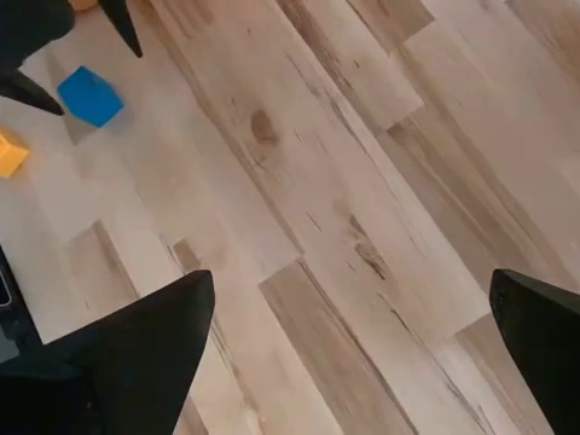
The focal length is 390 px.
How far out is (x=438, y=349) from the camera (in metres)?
0.26

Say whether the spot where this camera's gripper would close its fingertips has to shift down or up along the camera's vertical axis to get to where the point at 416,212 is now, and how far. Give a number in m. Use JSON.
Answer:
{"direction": "up", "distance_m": 0.023}

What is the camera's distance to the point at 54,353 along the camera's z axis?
65 mm

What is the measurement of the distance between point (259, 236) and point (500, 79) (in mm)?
208

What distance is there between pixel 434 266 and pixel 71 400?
9.56 inches

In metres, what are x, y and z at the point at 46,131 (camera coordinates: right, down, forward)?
(-0.216, -0.077, 0.364)

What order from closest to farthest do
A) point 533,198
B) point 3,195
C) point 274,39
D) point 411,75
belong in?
point 533,198, point 411,75, point 274,39, point 3,195

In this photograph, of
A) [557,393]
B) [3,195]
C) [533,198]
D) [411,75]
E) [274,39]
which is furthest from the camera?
[3,195]

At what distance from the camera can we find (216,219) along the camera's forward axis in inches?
12.18

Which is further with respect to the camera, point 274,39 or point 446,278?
point 274,39

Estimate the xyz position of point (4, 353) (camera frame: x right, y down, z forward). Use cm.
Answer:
(-23.6, 11.3, 34.0)

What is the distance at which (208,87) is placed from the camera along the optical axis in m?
0.33

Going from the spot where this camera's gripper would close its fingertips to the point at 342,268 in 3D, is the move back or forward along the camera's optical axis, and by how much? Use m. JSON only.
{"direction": "forward", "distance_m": 0.171}

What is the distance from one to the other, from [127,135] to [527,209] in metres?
0.32

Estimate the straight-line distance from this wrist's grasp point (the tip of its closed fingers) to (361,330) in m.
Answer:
0.17

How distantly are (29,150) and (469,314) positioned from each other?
390 millimetres

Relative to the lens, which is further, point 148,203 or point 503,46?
point 148,203

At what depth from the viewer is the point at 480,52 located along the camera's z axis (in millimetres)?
272

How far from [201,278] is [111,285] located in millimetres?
258

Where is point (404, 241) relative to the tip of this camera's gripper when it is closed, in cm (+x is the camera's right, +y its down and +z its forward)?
(6.1, -0.2, 16.2)

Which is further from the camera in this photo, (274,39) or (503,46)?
(274,39)

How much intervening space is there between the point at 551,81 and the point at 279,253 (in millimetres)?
226

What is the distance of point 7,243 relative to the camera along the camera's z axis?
359 mm

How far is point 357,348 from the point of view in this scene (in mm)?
269

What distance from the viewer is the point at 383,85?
288mm

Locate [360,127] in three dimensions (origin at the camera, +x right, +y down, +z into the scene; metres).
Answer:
(0.053, -0.067, 0.288)

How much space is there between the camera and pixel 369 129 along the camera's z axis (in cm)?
28.6
